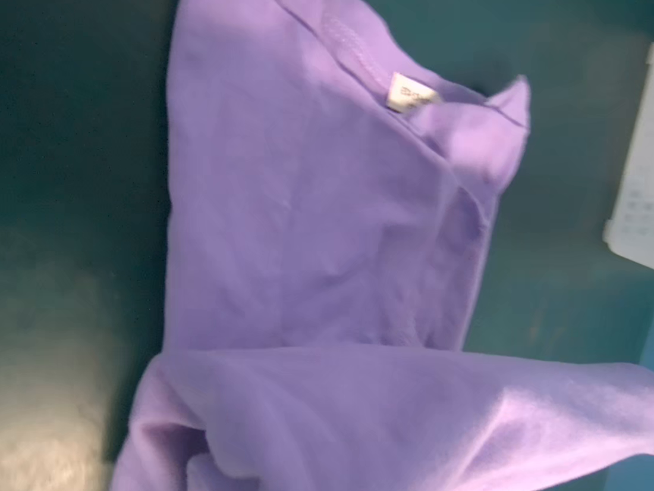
Operator: I'm wondering how far the cloth at (294, 200) is from the surface at (277, 16).
[1] 68mm [2] 43mm
Robot: 1
Operator: I'm wondering how far the surface at (354, 269) is from the surface at (414, 77).
[1] 51mm [2] 99mm
Robot: 2
Operator: I'm wondering how far the surface at (525, 428) is from the surface at (613, 57).
[1] 344mm [2] 516mm [3] 153mm [4] 230mm
Robot: 1
Operator: I'm wondering how far the surface at (333, 490) is from the surface at (101, 277).
[1] 53mm [2] 116mm
Robot: 2
